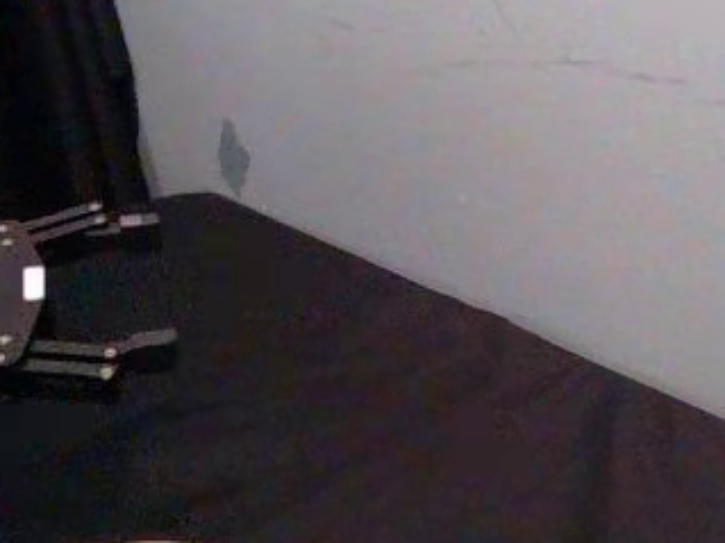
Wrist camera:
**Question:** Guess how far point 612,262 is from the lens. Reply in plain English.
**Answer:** The distance between the lens and point 612,262 is 501 millimeters.

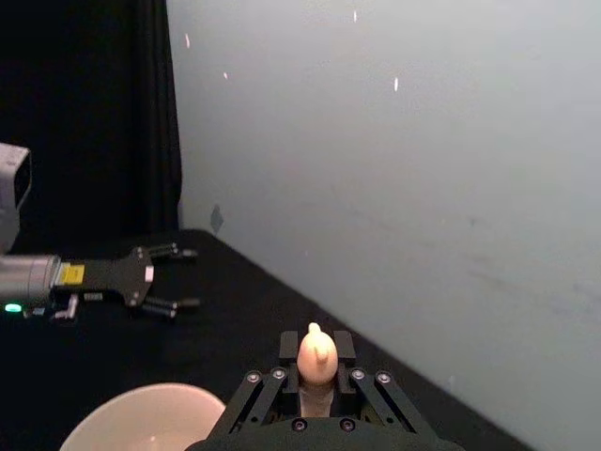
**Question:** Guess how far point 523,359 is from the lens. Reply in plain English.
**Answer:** The distance between the lens and point 523,359 is 386 millimeters.

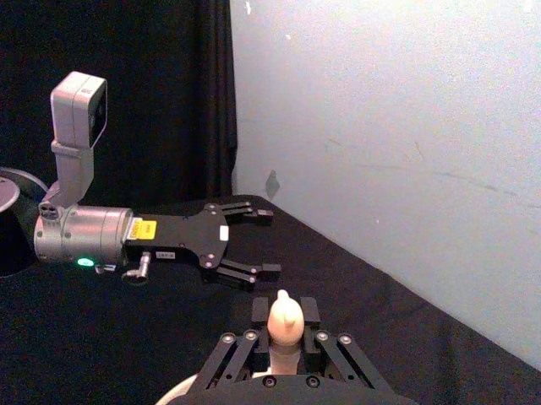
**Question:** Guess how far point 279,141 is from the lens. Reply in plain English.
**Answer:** The distance between the lens and point 279,141 is 748 millimeters.

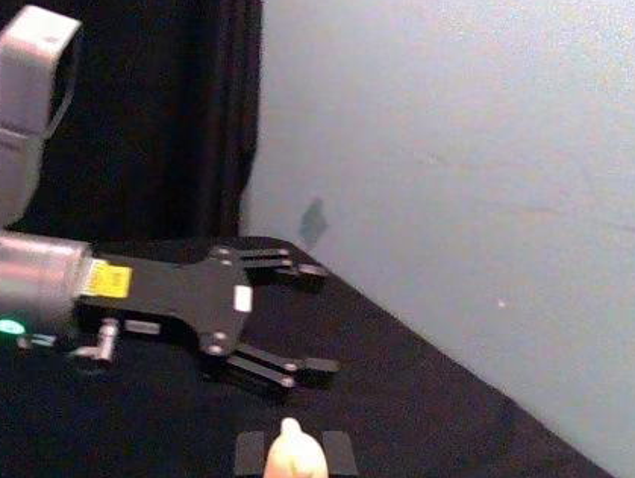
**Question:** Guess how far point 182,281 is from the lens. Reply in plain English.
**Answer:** The distance between the lens and point 182,281 is 344 millimeters.

